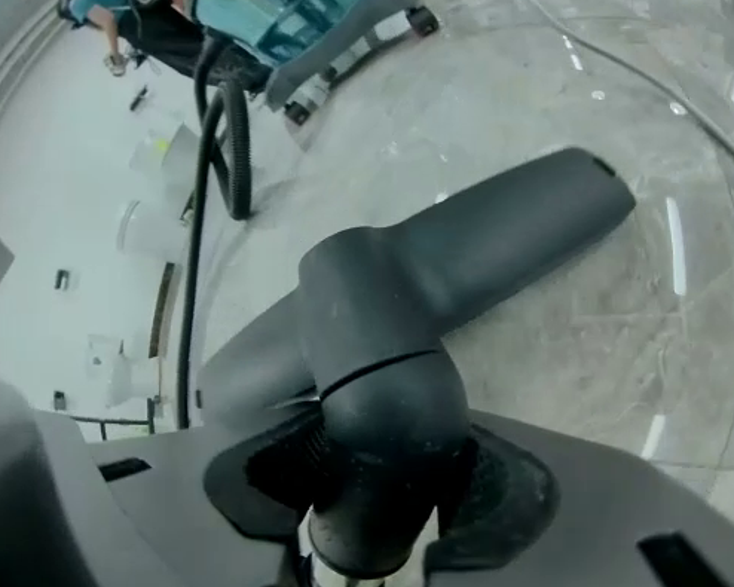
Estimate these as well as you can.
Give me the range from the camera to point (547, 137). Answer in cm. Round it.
11cm.

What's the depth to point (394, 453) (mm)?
75mm.

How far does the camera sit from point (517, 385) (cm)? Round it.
10cm.

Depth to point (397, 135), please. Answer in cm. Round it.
20cm.

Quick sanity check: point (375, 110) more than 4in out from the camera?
Yes.

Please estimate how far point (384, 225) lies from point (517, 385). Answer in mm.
147mm.

